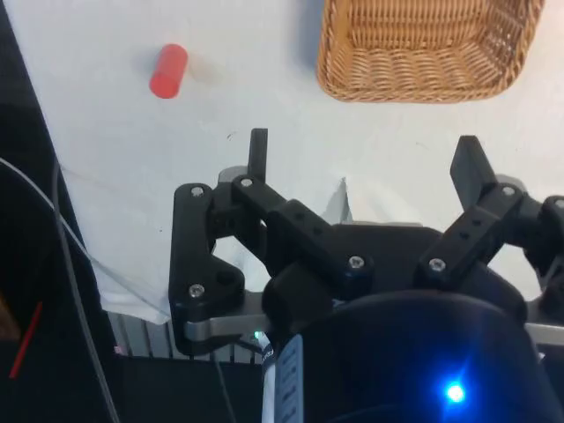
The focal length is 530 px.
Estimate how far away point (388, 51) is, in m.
0.551
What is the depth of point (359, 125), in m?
0.638
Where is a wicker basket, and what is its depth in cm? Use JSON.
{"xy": [422, 63], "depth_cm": 54.6}
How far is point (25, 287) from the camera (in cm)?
121.1
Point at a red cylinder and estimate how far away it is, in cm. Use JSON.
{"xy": [169, 70], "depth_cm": 53.7}
